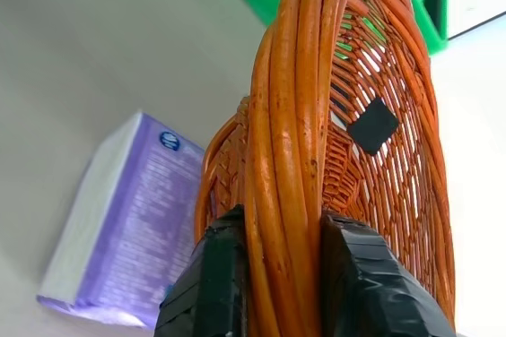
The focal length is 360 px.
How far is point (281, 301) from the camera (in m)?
0.076
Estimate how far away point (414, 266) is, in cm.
22.1
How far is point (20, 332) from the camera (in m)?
0.163
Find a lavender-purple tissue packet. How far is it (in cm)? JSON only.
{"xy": [125, 246], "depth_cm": 14.3}
